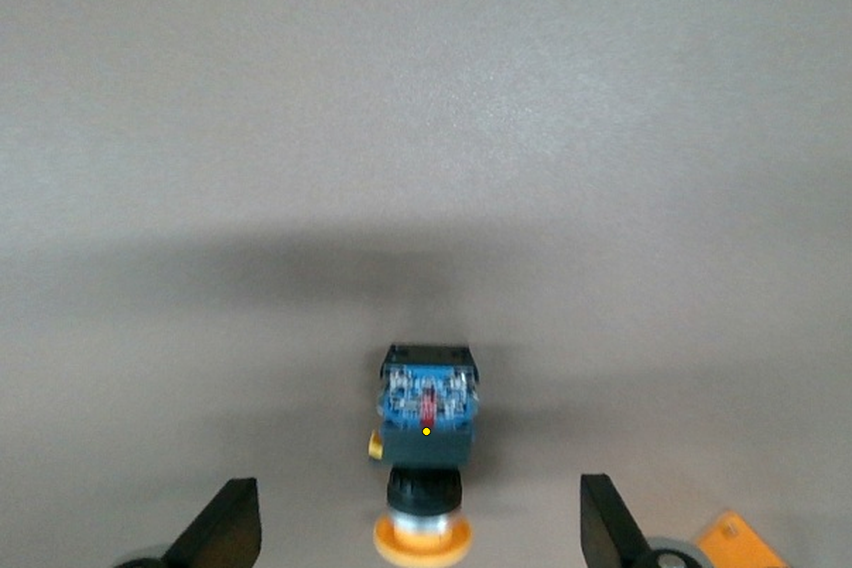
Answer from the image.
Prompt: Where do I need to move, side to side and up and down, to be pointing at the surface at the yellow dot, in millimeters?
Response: 0 millimeters right; 2 millimeters up

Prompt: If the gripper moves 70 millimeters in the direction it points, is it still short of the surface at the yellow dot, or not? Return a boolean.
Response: false

